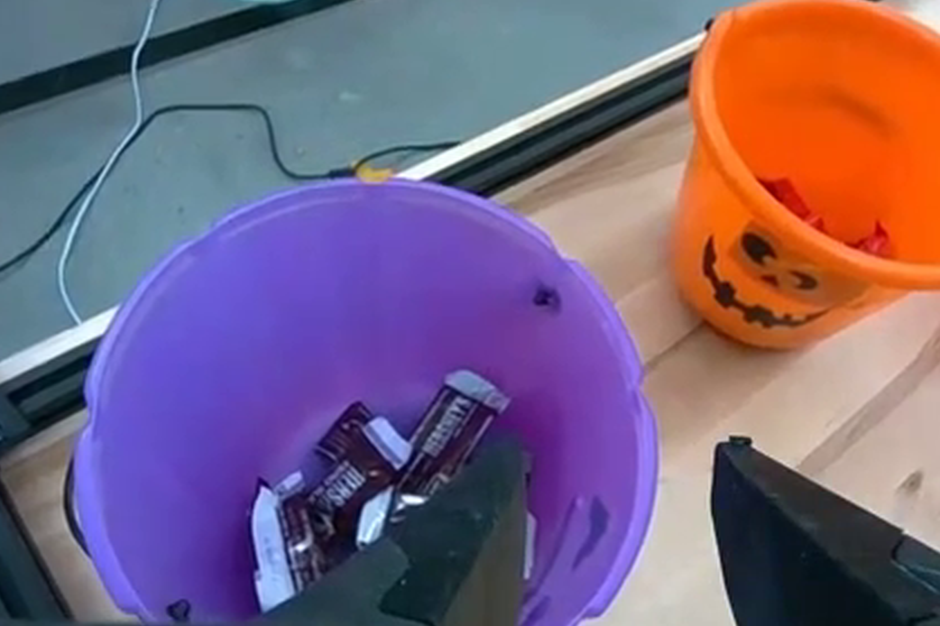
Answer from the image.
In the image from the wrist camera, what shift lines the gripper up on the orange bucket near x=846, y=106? Right: 14.9 centimeters; up: 4.3 centimeters
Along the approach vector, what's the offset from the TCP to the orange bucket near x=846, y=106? Around 32.5 centimeters
